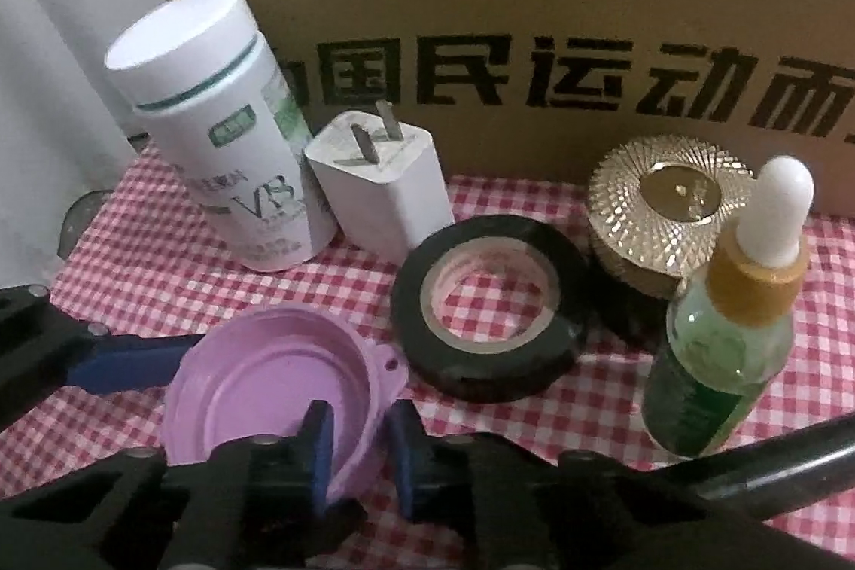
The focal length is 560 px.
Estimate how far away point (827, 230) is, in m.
0.16
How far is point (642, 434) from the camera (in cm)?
15.4
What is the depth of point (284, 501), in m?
0.09
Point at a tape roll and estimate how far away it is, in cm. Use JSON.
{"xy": [515, 367], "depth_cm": 16.7}
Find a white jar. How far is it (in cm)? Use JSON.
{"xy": [197, 71], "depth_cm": 16.9}
